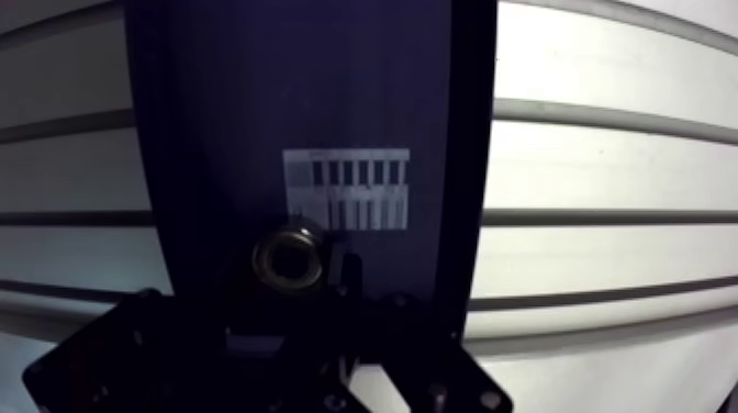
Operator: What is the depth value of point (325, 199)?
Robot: ~6.8in
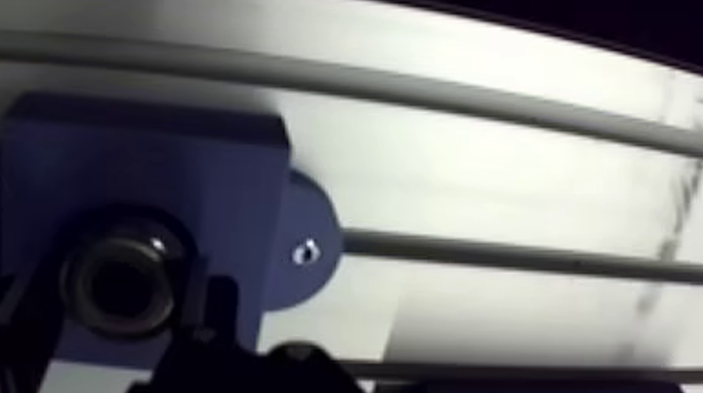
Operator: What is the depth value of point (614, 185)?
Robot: ~8.9in
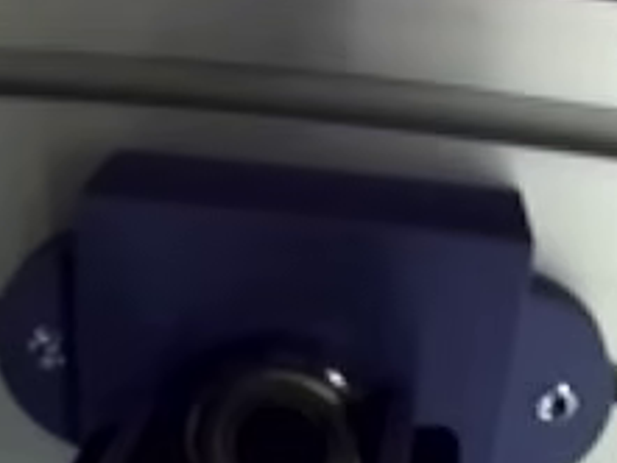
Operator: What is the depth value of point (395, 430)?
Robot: ~6.7in
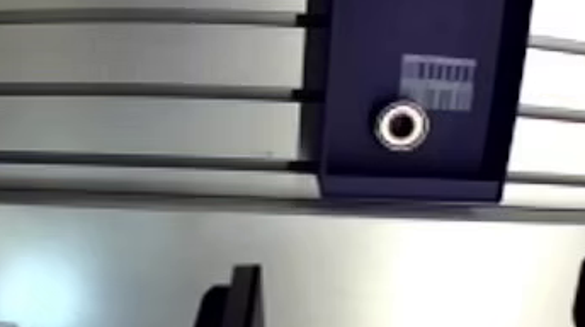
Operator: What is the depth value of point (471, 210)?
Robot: ~18.2in
